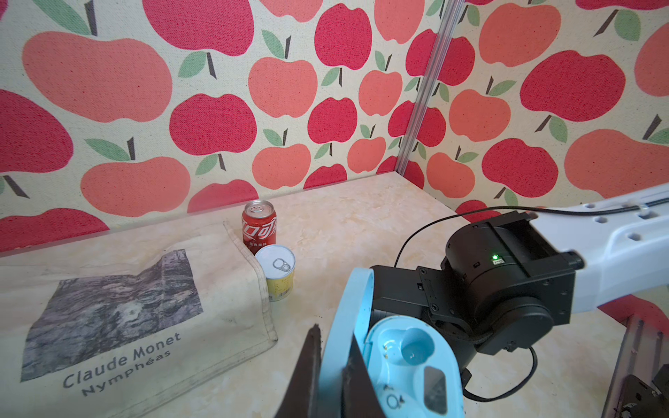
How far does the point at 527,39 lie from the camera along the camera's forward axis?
612mm

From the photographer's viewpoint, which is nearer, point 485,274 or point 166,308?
point 485,274

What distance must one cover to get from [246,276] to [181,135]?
0.347m

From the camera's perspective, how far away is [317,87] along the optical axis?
2.114 feet

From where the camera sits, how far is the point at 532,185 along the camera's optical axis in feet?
2.151

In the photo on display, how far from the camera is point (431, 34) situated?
765mm

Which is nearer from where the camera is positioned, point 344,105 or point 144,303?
point 144,303

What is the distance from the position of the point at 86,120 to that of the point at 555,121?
102.6cm

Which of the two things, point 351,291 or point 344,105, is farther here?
point 344,105

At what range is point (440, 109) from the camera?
2.755ft

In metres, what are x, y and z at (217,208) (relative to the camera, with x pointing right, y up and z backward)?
(-0.306, -0.010, -0.636)

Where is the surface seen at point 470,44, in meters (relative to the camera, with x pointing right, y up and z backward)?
(0.435, 0.464, -0.723)

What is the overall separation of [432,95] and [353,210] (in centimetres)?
51.9

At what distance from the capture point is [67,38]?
363 mm

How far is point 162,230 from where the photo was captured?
0.515 meters

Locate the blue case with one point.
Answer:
(398, 361)

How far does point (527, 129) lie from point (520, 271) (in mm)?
683

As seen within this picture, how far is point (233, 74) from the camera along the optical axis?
1.688ft
